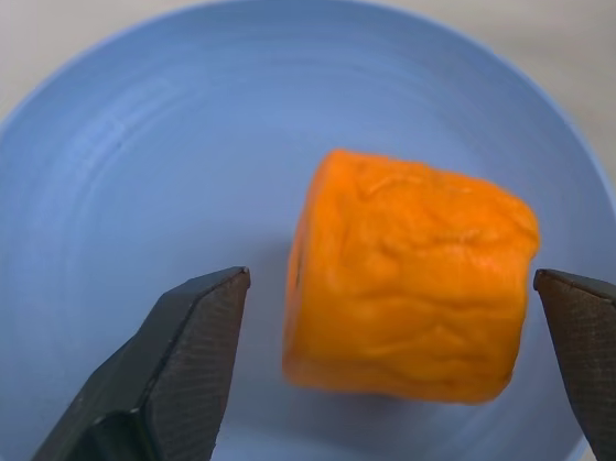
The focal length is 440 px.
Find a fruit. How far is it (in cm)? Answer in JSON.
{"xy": [408, 274], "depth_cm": 8.5}
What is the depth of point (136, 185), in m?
0.156
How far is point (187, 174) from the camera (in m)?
0.160
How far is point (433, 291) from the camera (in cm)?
8.5
